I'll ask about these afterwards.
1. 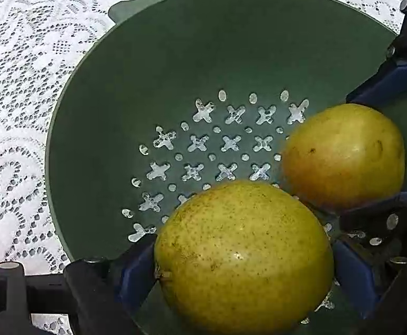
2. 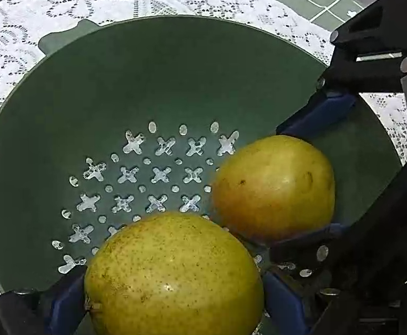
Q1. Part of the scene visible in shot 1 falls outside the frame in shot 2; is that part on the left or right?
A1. Left

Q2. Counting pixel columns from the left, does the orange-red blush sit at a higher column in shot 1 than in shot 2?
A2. Yes

